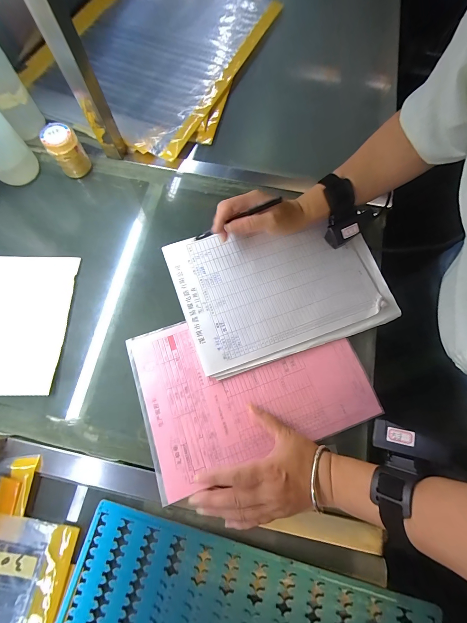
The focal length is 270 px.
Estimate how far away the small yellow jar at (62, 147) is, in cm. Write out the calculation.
Opposite edges: (48, 123), (83, 177)
True size ≈ 10.9 cm
Size in the image = sqrt((83 - 48)^2 + (177 - 123)^2) = 64 px
Depth = focal length * true size / size in the image = 270 * 10.9 / 64 = 46.0 cm
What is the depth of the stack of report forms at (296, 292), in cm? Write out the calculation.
Opposite edges: (183, 316), (371, 253)
True size ≈ 30.2 cm
Size in the image = sqrt((371 - 183)^2 + (316 - 253)^2) = 198 px
Depth = focal length * true size / size in the image = 270 * 30.2 / 198 = 41.2 cm
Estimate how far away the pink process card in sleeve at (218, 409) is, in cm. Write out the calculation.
Opposite edges: (144, 424), (355, 352)
True size ≈ 31.1 cm
Size in the image = sqrt((355 - 144)^2 + (424 - 352)^2) = 223 px
Depth = focal length * true size / size in the image = 270 * 31.1 / 223 = 37.7 cm
